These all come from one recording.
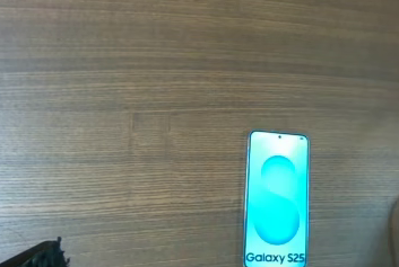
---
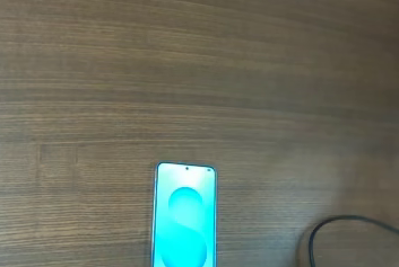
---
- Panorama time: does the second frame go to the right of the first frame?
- Yes.
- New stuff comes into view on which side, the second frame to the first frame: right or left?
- Left.
